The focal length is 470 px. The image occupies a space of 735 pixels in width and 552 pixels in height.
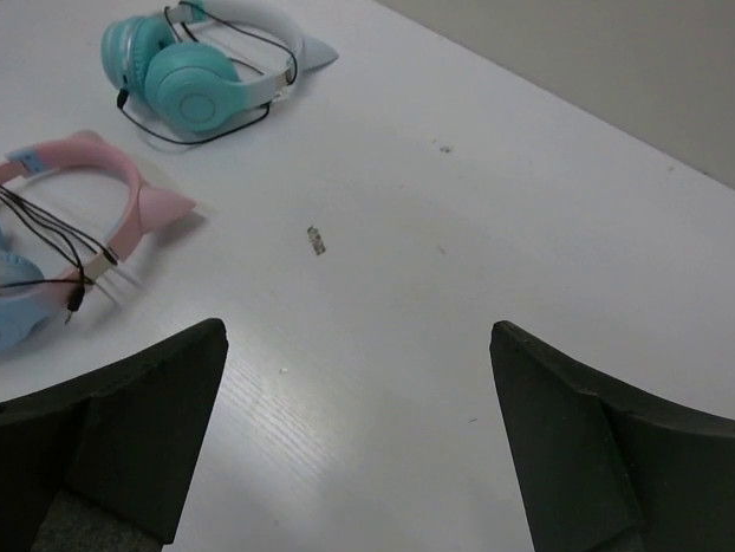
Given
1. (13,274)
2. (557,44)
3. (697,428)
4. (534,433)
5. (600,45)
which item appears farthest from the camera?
(557,44)

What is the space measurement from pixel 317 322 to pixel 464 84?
32.0cm

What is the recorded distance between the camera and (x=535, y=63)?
1.621ft

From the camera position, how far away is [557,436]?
94 mm

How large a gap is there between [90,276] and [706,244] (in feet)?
1.77

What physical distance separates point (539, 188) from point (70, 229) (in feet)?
1.47

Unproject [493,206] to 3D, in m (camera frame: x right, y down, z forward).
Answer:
(0.121, -0.067, 0.444)

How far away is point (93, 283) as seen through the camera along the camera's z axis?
1.216ft

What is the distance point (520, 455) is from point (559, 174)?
1.321ft

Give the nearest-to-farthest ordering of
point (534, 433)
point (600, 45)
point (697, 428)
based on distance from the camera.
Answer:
point (697, 428)
point (534, 433)
point (600, 45)

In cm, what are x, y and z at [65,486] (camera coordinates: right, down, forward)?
(-4.8, 3.3, 7.4)

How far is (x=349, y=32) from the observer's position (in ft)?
1.81

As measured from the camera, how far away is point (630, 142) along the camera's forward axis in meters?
0.48

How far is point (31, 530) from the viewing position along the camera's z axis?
2.74 inches

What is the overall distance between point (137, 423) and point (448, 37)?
22.39 inches

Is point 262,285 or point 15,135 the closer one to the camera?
point 262,285

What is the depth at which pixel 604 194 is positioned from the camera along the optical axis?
449 mm

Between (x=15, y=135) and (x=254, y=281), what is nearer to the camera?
(x=254, y=281)

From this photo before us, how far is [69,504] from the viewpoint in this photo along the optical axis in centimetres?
7.5

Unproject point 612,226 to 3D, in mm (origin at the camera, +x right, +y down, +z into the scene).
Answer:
(232, -47, 433)

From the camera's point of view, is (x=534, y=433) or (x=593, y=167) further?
(x=593, y=167)

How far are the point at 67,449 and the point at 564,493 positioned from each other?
9.0 cm

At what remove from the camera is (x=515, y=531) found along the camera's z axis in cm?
32.3
